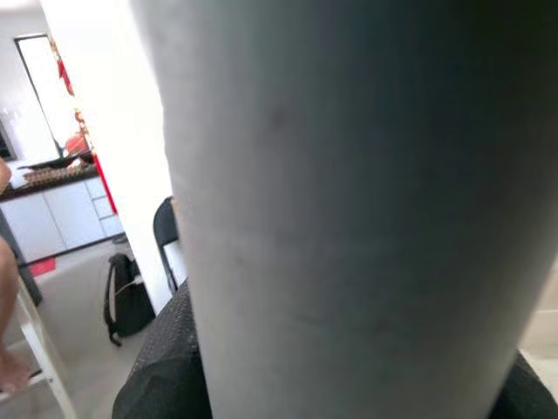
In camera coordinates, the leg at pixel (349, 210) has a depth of 5 cm.
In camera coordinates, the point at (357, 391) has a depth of 6 cm.
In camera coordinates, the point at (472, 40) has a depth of 4 cm.
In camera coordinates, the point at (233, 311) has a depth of 6 cm.
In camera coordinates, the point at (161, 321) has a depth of 7 cm.
